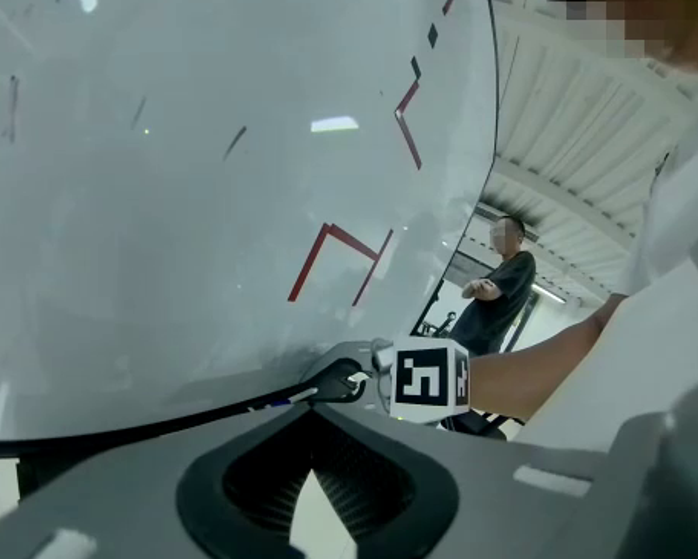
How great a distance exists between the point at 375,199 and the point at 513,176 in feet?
10.434

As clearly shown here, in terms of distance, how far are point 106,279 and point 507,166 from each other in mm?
3460

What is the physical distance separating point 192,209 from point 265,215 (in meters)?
0.052

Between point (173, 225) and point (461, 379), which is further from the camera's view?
point (461, 379)

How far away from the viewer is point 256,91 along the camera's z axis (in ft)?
0.347

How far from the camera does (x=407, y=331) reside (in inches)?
34.10

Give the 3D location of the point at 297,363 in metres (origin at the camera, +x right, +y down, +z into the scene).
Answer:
(-0.065, 0.110, 0.284)

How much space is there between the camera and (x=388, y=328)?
0.582 meters

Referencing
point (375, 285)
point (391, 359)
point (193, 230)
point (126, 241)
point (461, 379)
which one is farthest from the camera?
point (375, 285)

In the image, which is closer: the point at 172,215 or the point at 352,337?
the point at 172,215

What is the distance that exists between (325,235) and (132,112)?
17.1cm

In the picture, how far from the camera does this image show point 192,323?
0.136m

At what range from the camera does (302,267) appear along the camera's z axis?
0.685 ft

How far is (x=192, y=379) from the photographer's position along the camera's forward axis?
15.2cm

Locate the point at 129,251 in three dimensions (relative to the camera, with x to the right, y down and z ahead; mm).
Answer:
(-111, -16, 87)

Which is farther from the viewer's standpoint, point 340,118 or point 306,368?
point 306,368

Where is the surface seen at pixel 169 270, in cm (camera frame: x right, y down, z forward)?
(-10.3, -0.7, 11.0)

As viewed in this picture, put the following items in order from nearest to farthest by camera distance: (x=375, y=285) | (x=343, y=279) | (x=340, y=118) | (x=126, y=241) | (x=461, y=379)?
(x=126, y=241), (x=340, y=118), (x=461, y=379), (x=343, y=279), (x=375, y=285)

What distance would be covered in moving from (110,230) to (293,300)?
163mm

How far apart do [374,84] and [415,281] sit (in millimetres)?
468

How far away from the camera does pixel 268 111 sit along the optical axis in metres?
0.118

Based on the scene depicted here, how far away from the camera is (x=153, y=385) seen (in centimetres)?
12.3

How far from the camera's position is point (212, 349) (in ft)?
0.523
